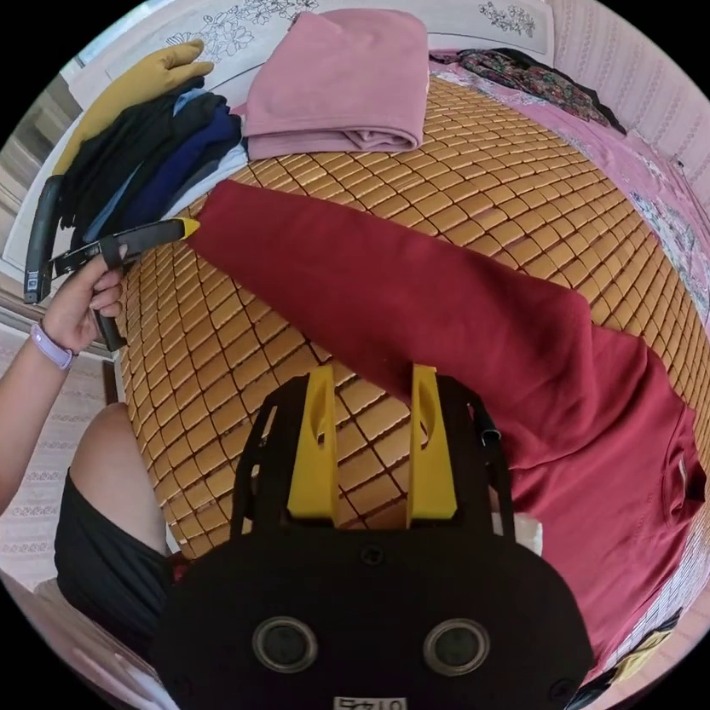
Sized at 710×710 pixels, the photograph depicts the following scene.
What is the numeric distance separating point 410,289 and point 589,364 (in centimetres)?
14.1

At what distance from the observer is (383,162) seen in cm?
23.2

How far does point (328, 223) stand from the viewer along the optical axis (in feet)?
0.640

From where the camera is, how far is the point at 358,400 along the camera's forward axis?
16.4 centimetres

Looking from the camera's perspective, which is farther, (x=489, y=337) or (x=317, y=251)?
(x=317, y=251)

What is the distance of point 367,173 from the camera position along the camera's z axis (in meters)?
0.230

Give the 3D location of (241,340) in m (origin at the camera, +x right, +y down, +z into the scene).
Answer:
(-0.097, -0.013, 0.192)

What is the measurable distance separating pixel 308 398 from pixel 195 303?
200mm

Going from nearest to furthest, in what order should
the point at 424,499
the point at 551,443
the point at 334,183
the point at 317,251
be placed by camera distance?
the point at 424,499 → the point at 551,443 → the point at 317,251 → the point at 334,183

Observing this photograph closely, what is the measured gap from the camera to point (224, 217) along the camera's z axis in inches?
9.06

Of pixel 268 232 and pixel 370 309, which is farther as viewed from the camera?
pixel 268 232

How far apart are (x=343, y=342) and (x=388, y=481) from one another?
0.337 ft

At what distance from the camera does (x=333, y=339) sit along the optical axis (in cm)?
17.4

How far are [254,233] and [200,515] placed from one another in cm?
27.0

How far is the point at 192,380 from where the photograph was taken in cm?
19.2

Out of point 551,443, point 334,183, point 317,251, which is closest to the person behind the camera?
point 551,443

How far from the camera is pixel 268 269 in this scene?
0.652ft

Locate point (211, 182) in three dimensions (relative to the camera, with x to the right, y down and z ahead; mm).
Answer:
(-212, -249, 261)

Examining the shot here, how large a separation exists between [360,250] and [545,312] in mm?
146

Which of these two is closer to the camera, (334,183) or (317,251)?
(317,251)

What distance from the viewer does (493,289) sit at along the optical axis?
0.494 feet

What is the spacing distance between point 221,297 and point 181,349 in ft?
0.216

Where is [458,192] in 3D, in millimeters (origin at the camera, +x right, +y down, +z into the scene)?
(105, -175, 205)
